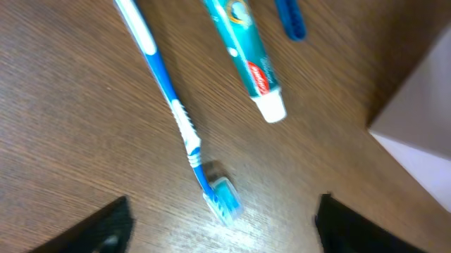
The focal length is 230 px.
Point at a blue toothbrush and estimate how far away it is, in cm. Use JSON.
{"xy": [221, 197], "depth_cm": 18.4}
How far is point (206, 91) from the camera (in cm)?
16.5
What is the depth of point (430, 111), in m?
0.180
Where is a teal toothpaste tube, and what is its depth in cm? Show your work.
Pixel: (230, 14)
Endpoints: (234, 63), (264, 49)
Size in the image = √((264 - 234)² + (63 - 49)²) = 33 px
Actual size ≈ 2.1 cm
Depth = focal length × actual size / size in the image = 230 × 2.1 / 33 = 14.6 cm
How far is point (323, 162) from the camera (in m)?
0.212
